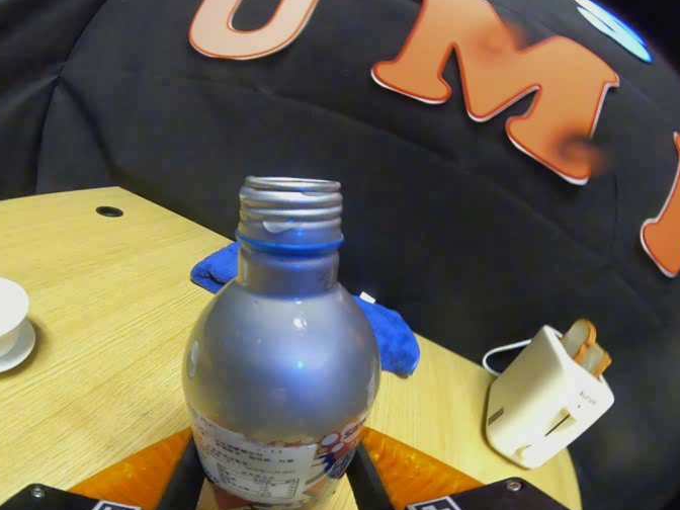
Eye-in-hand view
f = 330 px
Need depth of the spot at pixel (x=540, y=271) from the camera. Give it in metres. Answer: Relative to the camera, the spot at pixel (x=540, y=271) sits at a depth of 0.362 meters.
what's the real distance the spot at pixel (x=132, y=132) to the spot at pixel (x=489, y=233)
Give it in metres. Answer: The vector from the spot at pixel (x=132, y=132) to the spot at pixel (x=489, y=233) has a length of 0.599 meters.
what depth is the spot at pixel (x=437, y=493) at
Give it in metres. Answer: In this image, the depth of the spot at pixel (x=437, y=493) is roughly 0.073 meters.
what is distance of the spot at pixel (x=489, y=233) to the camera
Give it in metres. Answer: Measured from the camera, the spot at pixel (x=489, y=233) is 0.370 meters away.
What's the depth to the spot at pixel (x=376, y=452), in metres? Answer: Measured from the camera, the spot at pixel (x=376, y=452) is 0.104 meters away.
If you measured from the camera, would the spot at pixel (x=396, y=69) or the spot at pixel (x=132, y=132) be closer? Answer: From the camera's viewpoint, the closer of the spot at pixel (x=396, y=69) and the spot at pixel (x=132, y=132) is the spot at pixel (x=396, y=69).
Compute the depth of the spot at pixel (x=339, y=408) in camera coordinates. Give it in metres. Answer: The spot at pixel (x=339, y=408) lies at roughly 0.071 meters from the camera.
